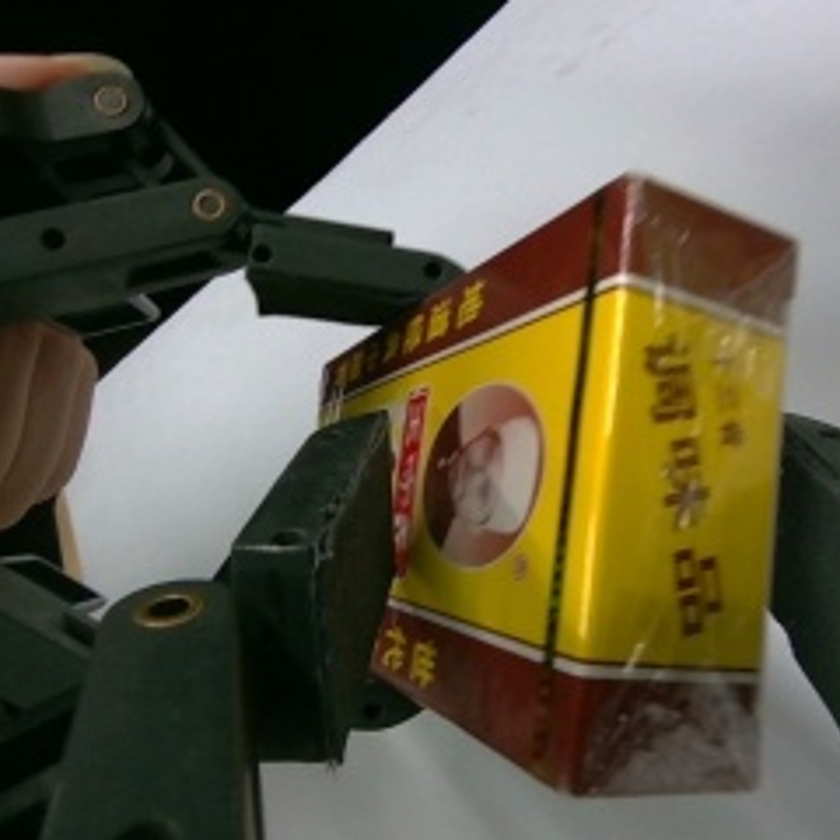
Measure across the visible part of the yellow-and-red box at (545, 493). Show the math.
Physical span ≈ 5.5 cm
Opposite edges: (525, 768), (567, 213)
Span in pixels = √((567 - 525)² + (768 - 213)²) = 557 px
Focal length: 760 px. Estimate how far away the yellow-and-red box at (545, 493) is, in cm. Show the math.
Distance from the camera = focal length × physical span / span in pixels = 760 × 5.5 / 557 = 7.5 cm
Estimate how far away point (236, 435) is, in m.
0.322
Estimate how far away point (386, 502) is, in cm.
9.2
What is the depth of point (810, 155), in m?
0.240
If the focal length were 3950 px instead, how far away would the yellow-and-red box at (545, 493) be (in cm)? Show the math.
Distance from the camera = focal length × physical span / span in pixels = 3950 × 5.5 / 557 = 39.0 cm
